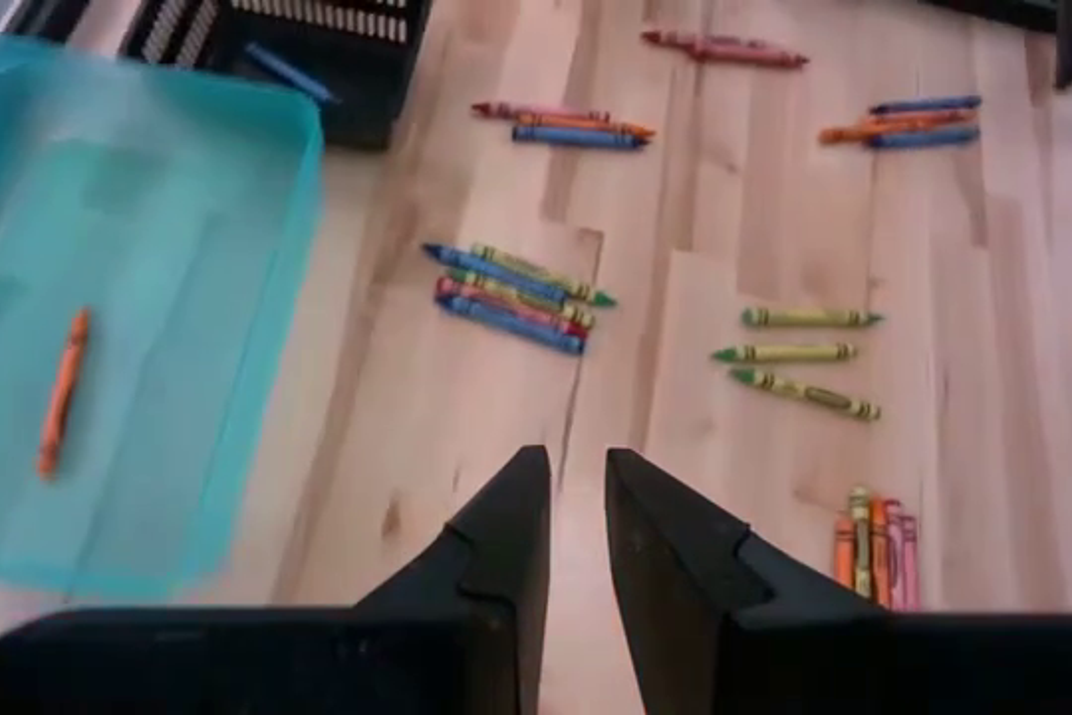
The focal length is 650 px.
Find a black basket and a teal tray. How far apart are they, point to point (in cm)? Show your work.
Black basket: at (346, 38), depth ~ 42.5 cm
Teal tray: at (100, 181), depth ~ 37.4 cm
Difference across the image ~ 17.0 cm
Depth difference = 42.5 - 37.4 = 5.1 cm
Total distance = sqrt(difference across the image**2 + depth difference**2) = sqrt(17.0**2 + 5.1**2) = 17.7 cm
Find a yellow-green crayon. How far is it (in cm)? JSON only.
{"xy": [757, 378], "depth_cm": 37.9}
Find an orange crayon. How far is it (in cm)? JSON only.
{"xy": [76, 340], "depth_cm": 33.7}
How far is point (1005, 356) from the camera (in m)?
0.409
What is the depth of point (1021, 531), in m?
0.370
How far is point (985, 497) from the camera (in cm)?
37.5
